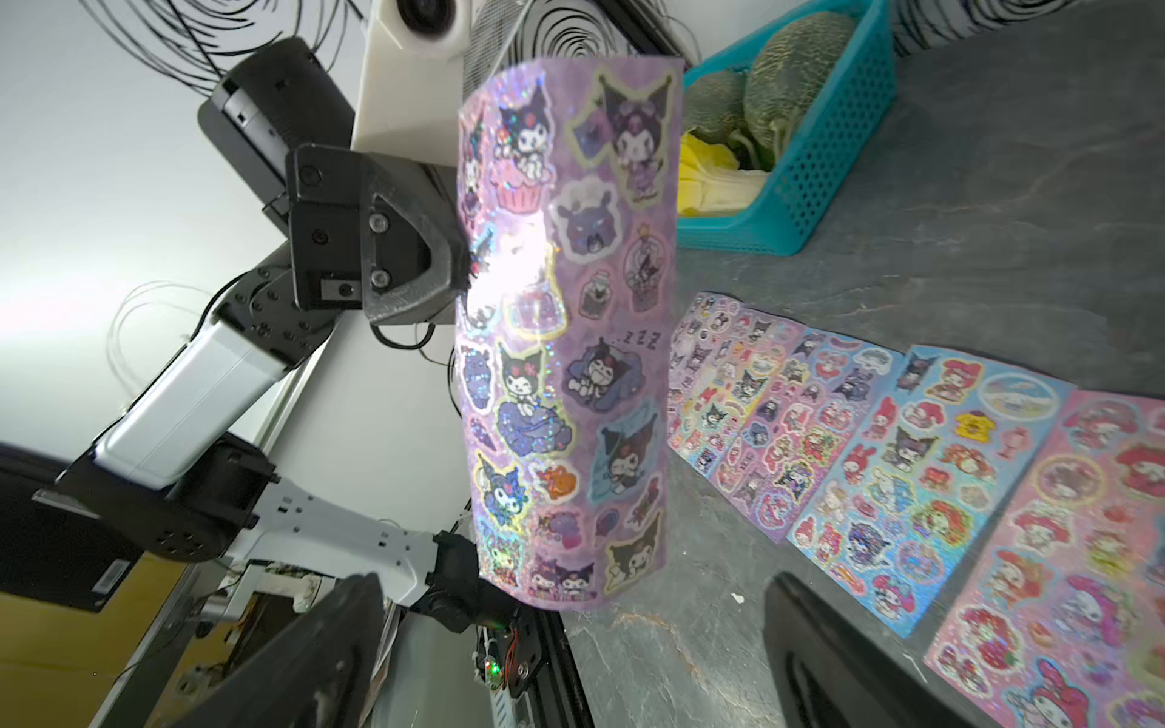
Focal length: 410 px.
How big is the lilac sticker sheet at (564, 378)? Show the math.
True size ~ 15.6 cm
Edge pixels: (560, 609), (571, 60)
Size in pixels = sqrt((571 - 560)**2 + (609 - 60)**2) = 549 px
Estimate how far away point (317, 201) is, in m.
0.168
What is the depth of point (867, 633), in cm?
25.7
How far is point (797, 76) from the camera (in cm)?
38.9
